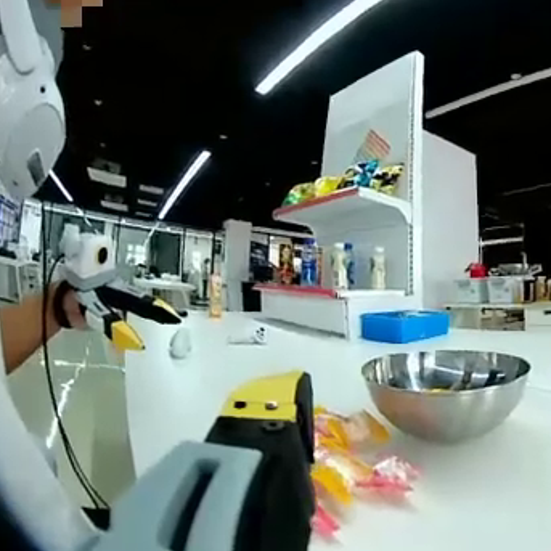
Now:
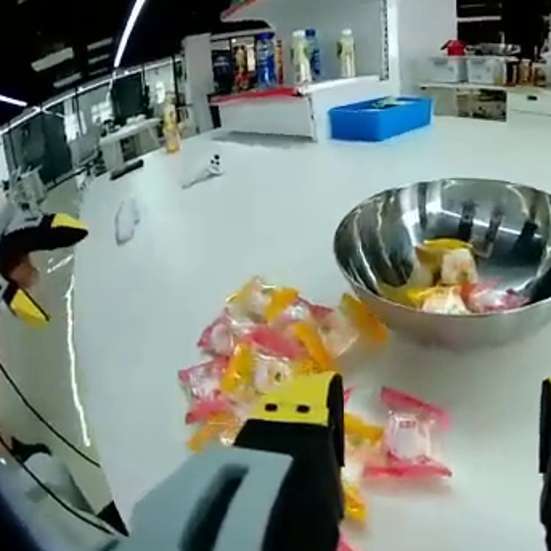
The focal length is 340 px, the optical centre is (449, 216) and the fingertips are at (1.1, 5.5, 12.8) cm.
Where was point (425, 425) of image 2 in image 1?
[405, 465]
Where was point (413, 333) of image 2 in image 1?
[413, 428]
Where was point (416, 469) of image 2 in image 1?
[392, 485]
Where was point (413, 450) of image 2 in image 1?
[390, 473]
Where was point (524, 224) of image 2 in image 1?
[490, 371]
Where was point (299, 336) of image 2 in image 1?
[325, 426]
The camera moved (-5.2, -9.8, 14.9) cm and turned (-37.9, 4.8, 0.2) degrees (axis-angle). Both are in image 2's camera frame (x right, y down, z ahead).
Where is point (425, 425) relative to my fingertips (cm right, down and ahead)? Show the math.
In image 1: (405, 465)
Lens distortion: too large to triangulate
Estimated depth ≈ 17.6 cm
Right of the camera ≈ -1.4 cm
Down from the camera ≈ 12.6 cm
From the fingertips = (right, down, depth) - fingertips = (-1.4, 12.6, 17.6) - (1.1, 5.5, 12.8) = (-2.5, 7.1, 4.8) cm
Would the fingertips close on that exact spot? no
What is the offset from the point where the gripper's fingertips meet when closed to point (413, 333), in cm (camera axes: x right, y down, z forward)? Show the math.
In image 1: (413, 428)
Lens distortion: too large to triangulate
Estimated depth ≈ 20.2 cm
Right of the camera ≈ -2.2 cm
Down from the camera ≈ 7.3 cm
From the fingertips = (right, down, depth) - fingertips = (-2.2, 7.3, 20.2) - (1.1, 5.5, 12.8) = (-3.3, 1.8, 7.4) cm
Would the fingertips close on that exact spot? no
